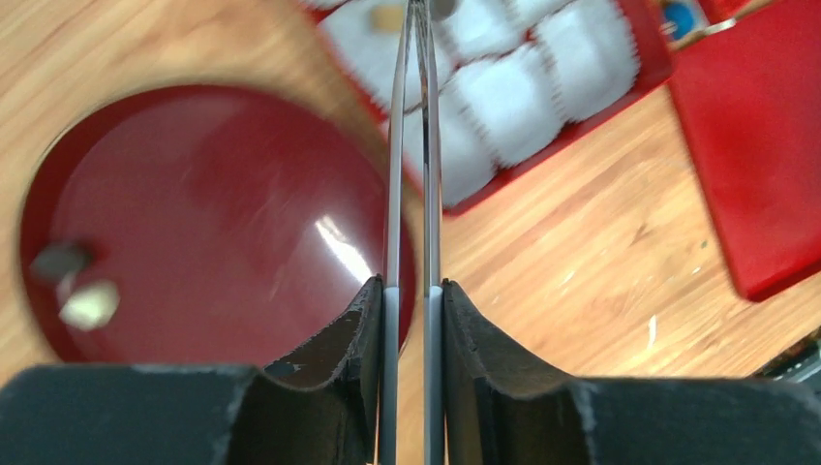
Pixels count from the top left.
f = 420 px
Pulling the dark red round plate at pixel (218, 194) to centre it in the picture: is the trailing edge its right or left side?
Left
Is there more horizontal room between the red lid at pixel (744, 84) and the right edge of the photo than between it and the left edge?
No
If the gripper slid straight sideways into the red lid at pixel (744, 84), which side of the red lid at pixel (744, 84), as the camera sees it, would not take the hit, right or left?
Right
